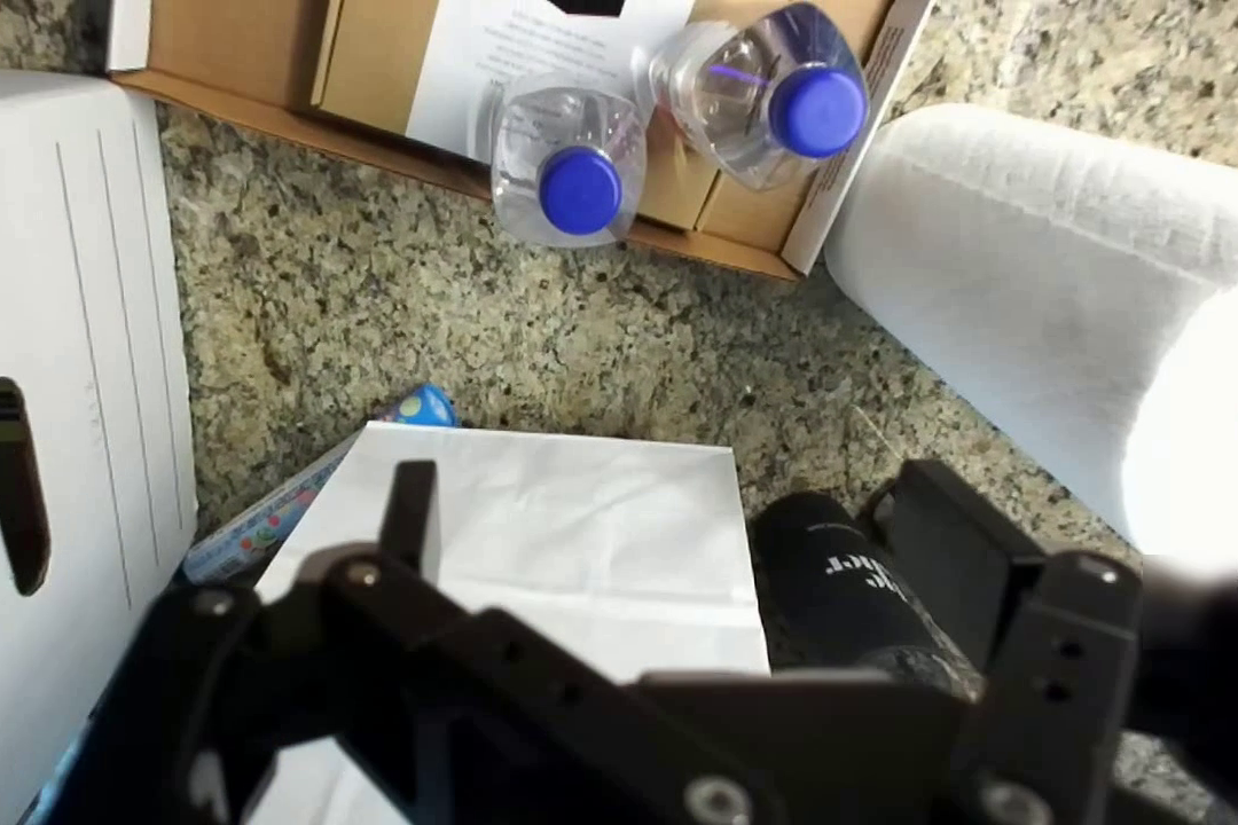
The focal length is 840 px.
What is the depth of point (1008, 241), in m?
0.341
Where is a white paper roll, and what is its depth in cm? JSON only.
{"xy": [1015, 285], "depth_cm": 33.2}
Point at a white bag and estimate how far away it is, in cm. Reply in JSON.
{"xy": [602, 535], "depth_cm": 43.2}
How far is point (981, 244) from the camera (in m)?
0.356
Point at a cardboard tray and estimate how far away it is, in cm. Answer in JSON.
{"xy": [235, 104], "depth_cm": 46.4}
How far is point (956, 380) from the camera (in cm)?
39.3
